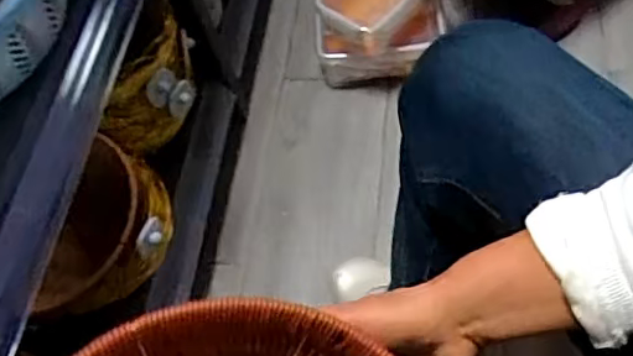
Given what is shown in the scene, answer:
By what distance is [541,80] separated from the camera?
1.626ft

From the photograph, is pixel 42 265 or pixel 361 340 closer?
pixel 361 340

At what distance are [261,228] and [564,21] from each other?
61.0cm

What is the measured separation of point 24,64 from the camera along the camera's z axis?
614 millimetres

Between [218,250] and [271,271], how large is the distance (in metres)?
0.078

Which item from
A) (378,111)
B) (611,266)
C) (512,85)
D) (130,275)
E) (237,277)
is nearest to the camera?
(611,266)

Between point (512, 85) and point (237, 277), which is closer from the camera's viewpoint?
point (512, 85)

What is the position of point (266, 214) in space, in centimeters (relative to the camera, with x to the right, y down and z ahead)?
(-6.7, 5.0, 102.2)

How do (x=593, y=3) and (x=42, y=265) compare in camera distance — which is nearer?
(x=42, y=265)

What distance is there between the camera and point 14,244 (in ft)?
2.601

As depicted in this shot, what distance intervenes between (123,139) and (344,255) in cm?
34.8

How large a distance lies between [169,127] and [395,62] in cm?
35.9

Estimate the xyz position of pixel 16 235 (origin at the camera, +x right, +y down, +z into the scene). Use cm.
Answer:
(-31.3, 5.9, 79.3)

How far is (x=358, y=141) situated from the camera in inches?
42.70

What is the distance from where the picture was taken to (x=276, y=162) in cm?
106.3

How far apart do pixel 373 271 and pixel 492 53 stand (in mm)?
443

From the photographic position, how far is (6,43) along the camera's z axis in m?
0.583

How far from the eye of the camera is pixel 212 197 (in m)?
1.002

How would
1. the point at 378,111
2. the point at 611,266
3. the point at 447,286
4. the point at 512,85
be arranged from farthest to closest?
the point at 378,111
the point at 512,85
the point at 447,286
the point at 611,266

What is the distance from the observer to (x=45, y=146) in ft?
2.559

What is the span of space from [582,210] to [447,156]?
0.438 feet

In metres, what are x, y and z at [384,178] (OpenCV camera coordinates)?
(0.103, 0.000, 1.043)

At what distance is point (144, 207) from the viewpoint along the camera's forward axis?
82.6 centimetres
